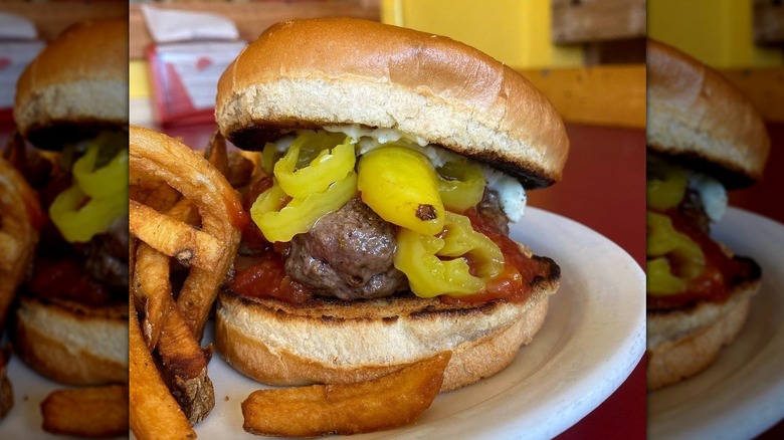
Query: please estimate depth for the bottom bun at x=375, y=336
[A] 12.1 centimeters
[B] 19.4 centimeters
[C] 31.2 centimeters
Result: [C]
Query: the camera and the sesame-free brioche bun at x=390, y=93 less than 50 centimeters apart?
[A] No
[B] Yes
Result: [B]
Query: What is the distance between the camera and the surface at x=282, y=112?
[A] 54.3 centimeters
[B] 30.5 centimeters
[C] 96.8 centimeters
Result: [B]
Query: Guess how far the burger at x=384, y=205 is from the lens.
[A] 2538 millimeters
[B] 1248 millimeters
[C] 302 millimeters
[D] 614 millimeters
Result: [C]
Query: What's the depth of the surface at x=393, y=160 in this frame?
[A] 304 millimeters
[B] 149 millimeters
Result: [A]
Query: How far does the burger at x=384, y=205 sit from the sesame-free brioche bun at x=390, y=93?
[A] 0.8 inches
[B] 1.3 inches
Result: [B]
